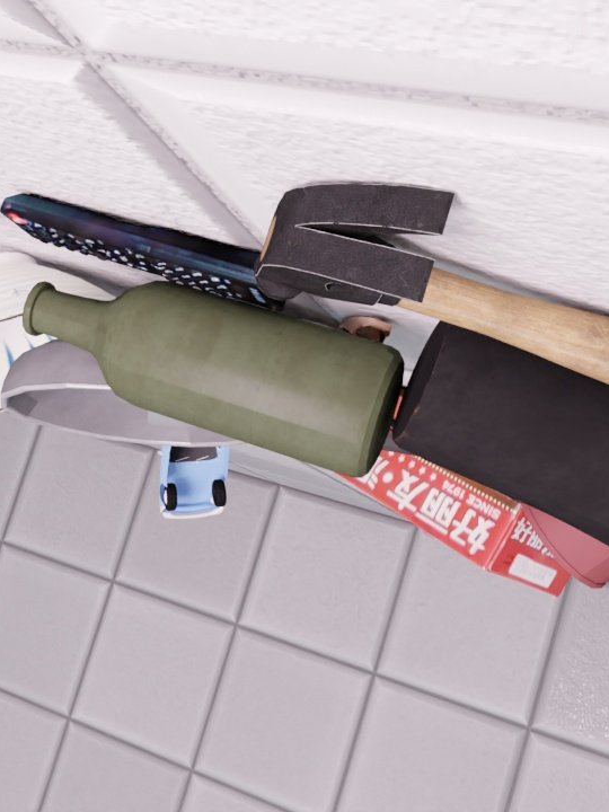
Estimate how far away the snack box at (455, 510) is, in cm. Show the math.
Edges: (378, 459), (568, 578)
True size: about 19.2 cm
Apparent size = sqrt((568 - 378)^2 + (578 - 459)^2) = 224 px
Focal length: about 1030 px
Distance from the camera = focal length * true size / apparent size = 1030 * 19.2 / 224 = 88.3 cm
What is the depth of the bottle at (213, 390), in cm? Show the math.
Edges: (25, 303), (393, 419)
True size: about 20.8 cm
Apparent size = sqrt((393 - 25)^2 + (419 - 303)^2) = 386 px
Distance from the camera = focal length * true size / apparent size = 1030 * 20.8 / 386 = 55.5 cm
